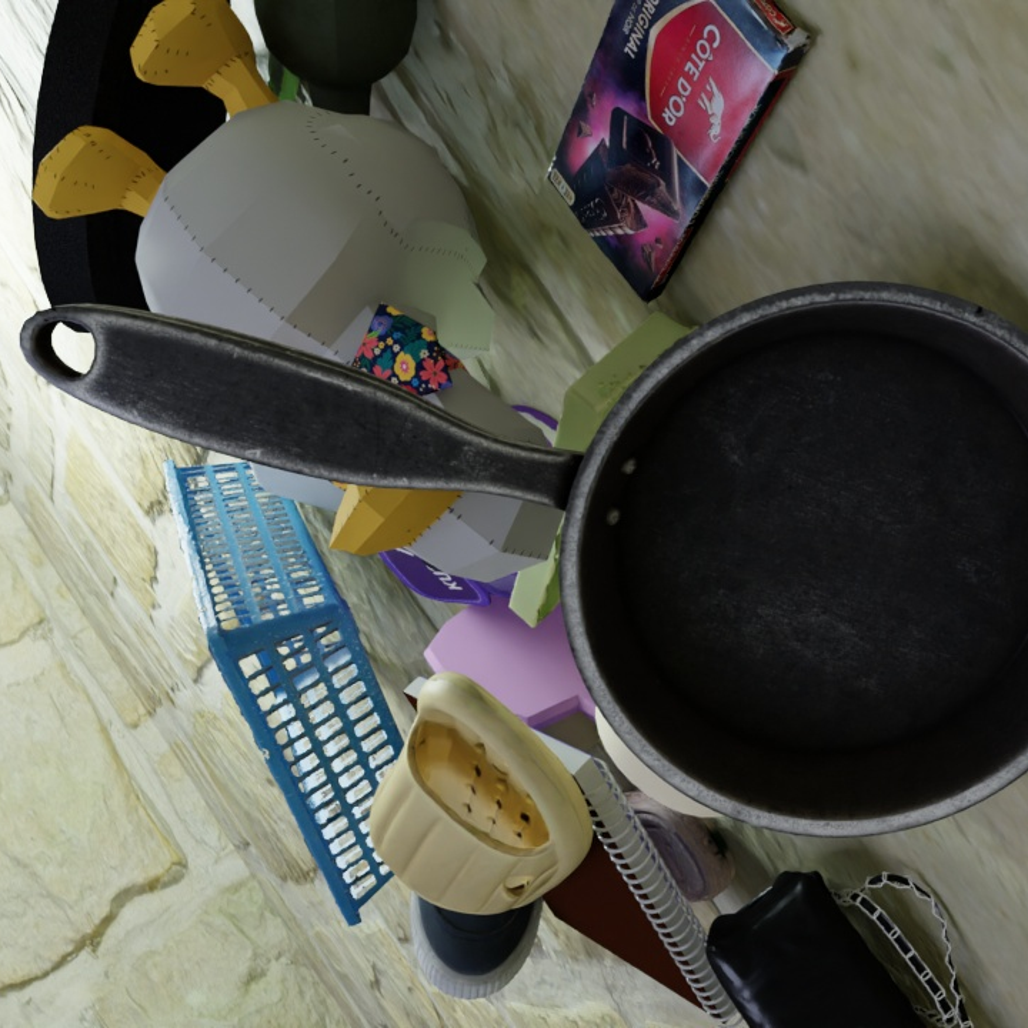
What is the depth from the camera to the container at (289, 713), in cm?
100.7
